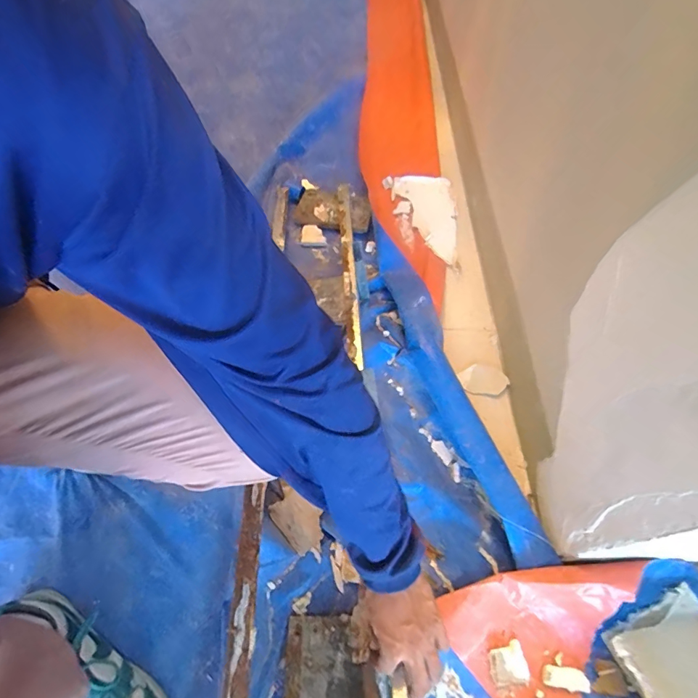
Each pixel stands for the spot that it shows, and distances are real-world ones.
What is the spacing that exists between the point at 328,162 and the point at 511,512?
94.8cm

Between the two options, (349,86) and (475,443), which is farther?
(349,86)

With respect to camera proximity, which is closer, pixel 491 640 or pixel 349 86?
pixel 491 640

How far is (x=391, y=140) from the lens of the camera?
4.308 feet

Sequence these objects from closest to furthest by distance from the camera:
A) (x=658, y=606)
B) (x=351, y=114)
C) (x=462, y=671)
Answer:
(x=462, y=671) → (x=658, y=606) → (x=351, y=114)

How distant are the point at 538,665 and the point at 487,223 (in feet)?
2.637

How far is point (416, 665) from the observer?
440 mm

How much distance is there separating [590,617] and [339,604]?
0.342 metres

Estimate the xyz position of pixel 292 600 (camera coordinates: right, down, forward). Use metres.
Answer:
(-0.080, 0.357, 0.603)

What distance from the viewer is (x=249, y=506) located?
0.605 m

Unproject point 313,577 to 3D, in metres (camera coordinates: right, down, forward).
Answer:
(-0.052, 0.333, 0.617)

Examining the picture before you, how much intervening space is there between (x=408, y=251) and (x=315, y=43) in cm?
97.2

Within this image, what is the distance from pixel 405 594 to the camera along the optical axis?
1.506ft

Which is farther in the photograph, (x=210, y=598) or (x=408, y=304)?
(x=408, y=304)

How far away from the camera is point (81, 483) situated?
0.674 meters

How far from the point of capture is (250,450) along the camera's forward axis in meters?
0.374

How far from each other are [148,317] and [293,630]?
0.498m

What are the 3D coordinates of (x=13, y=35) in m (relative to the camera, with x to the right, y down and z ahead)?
(-0.136, -0.127, 0.172)

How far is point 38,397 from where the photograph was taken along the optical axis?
14.50 inches

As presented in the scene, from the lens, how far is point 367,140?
1365 mm

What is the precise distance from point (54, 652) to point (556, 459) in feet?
2.152

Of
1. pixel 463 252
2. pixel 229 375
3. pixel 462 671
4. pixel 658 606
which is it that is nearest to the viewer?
pixel 229 375

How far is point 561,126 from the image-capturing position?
646 millimetres
